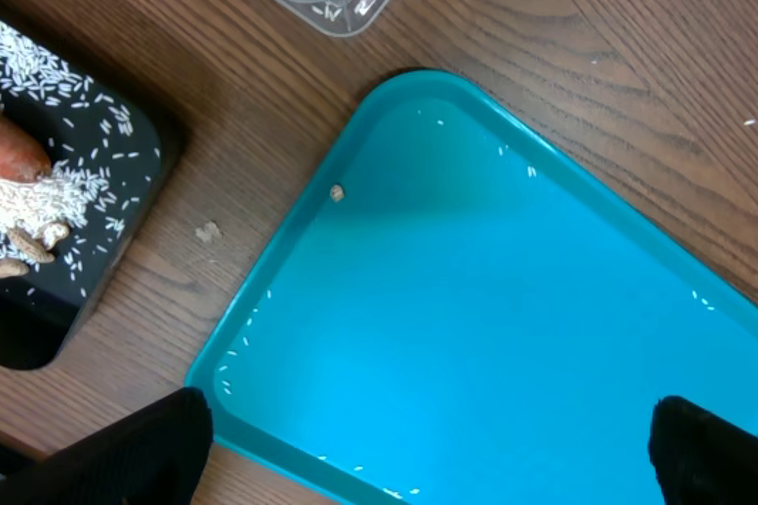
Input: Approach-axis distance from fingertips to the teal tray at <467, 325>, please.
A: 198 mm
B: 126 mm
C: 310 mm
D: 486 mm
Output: A
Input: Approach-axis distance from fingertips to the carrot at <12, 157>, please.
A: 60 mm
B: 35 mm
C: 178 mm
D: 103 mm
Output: C
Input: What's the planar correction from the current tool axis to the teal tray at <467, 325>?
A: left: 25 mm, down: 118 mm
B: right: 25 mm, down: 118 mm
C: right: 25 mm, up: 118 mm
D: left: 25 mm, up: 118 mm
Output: B
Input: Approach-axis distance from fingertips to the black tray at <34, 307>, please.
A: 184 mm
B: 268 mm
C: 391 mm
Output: A
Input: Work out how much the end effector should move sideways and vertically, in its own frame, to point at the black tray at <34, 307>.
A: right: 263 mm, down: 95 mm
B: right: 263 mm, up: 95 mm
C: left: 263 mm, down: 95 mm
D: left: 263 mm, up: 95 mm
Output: C
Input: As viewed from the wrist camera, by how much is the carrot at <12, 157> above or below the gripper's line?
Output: up: 7 mm
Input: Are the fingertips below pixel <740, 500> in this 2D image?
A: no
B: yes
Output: A
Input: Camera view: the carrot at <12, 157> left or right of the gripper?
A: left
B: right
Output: A
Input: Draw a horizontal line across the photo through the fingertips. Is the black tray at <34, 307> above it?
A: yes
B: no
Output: A
